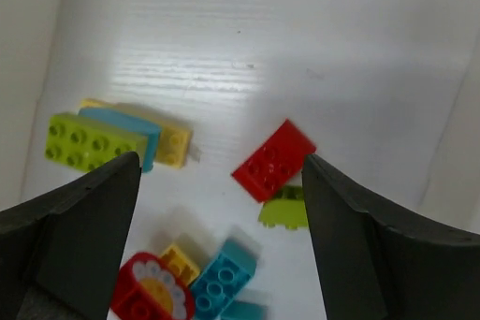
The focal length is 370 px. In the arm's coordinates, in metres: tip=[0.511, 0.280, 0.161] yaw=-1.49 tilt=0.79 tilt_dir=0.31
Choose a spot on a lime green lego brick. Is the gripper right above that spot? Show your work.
Lime green lego brick: pixel (284, 210)
Where the gripper would land: (267, 121)
Gap right in the picture ≈ 0.017 m
Gap up in the picture ≈ -0.059 m
Picture right, in the arm's axes = (cos(yaw), sin(yaw)) = (cos(-1.49), sin(-1.49)) = (0.081, -0.997)
Picture up, in the arm's axes = (-sin(yaw), cos(yaw)) = (0.997, 0.081)
Move = gap right · picture right + gap up · picture up = 0.017 · (0.081, -0.997) + (-0.059) · (0.997, 0.081) = (-0.057, -0.022) m
New position = tip + move = (0.511, 0.280) + (-0.057, -0.022) = (0.454, 0.258) m
Distance to move = √((-0.057)² + (-0.022)²) = 0.061 m
Lined up (within 0.02 m)? 0.061 ≥ 0.02, so no
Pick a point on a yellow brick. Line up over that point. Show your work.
Yellow brick: pixel (179, 262)
Where the gripper would land: (267, 121)
Gap right in the picture ≈ -0.066 m
Gap up in the picture ≈ -0.112 m
Picture right, in the arm's axes = (cos(yaw), sin(yaw)) = (cos(-1.49), sin(-1.49)) = (0.081, -0.997)
Picture up, in the arm's axes = (-sin(yaw), cos(yaw)) = (0.997, 0.081)
Move = gap right · picture right + gap up · picture up = -0.066 · (0.081, -0.997) + (-0.112) · (0.997, 0.081) = (-0.117, 0.057) m
New position = tip + move = (0.511, 0.280) + (-0.117, 0.057) = (0.394, 0.337) m
Distance to move = √((-0.117)² + 0.057²) = 0.130 m
Lined up before moving (within 0.02 m)? 0.130 ≥ 0.02, so no
